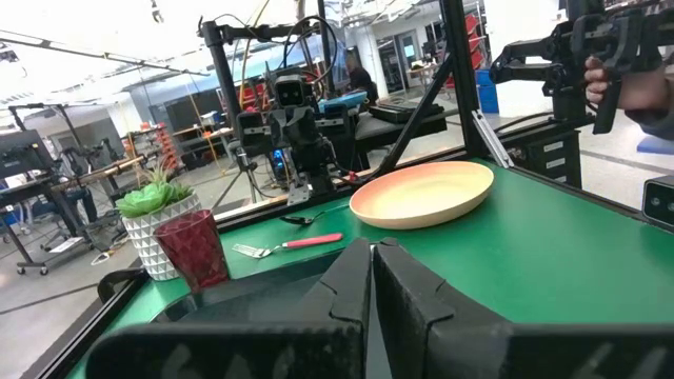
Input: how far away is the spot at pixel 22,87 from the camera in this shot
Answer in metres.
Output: It's roughly 4.383 m from the lens.
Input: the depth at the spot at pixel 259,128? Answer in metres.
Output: 0.636 m or so.
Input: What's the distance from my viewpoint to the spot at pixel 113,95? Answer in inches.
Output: About 191.6 in.
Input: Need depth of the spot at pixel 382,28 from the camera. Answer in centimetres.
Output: About 489.6 cm from the camera.
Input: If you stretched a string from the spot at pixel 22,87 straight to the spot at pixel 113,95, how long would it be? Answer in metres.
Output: Just about 0.979 m.
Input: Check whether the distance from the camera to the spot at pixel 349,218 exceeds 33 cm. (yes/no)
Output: Yes
